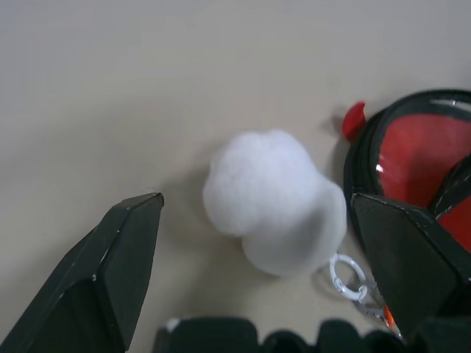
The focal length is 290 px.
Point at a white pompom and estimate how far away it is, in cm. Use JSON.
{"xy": [267, 196], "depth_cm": 10.4}
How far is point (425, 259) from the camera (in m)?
0.066
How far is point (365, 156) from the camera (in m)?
0.157
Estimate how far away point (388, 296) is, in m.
0.077
